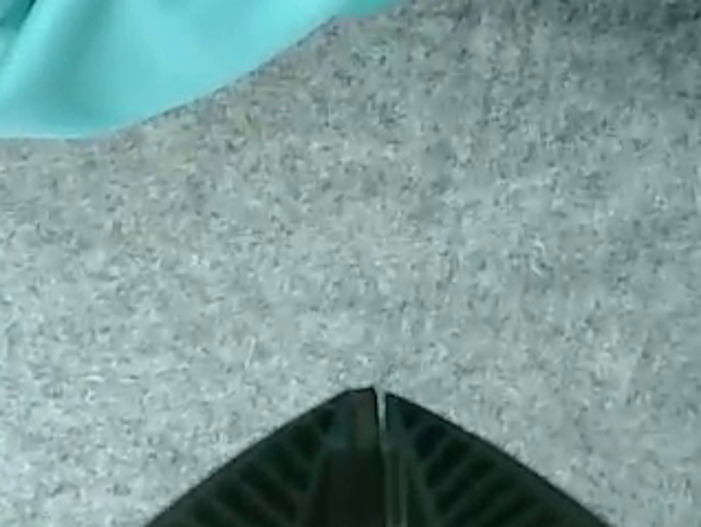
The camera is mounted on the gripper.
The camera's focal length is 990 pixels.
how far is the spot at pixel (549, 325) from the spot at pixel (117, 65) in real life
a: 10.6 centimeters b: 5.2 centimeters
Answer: a
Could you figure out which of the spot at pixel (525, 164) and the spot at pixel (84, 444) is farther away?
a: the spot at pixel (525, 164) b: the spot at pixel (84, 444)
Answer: b
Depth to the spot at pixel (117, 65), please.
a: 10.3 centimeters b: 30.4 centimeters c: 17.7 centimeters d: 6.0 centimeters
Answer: c
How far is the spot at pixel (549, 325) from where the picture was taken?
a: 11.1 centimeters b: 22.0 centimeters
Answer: b
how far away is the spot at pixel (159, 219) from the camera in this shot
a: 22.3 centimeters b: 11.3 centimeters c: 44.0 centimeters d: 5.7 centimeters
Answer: a
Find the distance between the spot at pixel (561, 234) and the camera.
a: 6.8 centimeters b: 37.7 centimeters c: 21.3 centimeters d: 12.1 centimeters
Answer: c
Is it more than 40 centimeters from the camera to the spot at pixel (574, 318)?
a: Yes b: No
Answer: b
